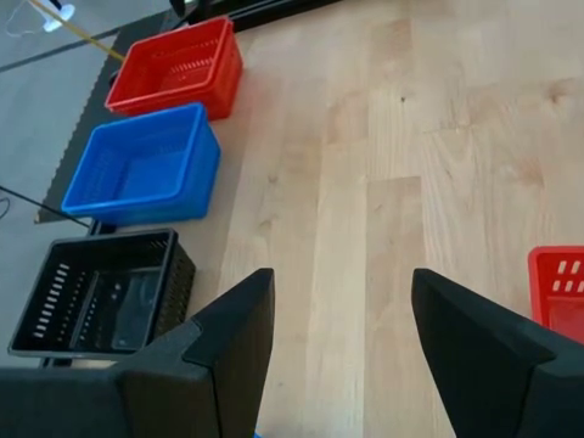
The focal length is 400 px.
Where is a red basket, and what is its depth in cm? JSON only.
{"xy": [181, 67], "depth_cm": 53.7}
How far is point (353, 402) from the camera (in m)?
0.282
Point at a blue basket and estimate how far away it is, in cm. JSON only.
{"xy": [144, 177], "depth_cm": 46.7}
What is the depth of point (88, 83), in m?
2.529
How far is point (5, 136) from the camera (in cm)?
260.0
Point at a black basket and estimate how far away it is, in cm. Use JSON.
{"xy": [108, 298], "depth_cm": 40.1}
